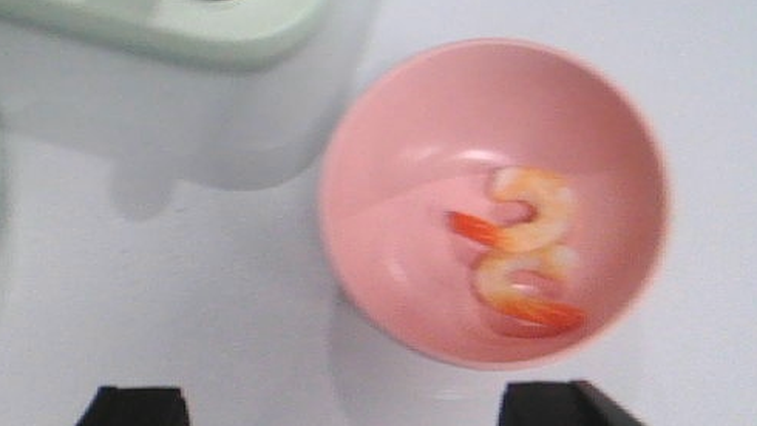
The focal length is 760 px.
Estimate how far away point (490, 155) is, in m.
0.351
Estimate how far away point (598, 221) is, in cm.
32.6
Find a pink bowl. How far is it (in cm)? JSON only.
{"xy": [475, 107], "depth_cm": 33.8}
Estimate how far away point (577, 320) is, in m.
0.305
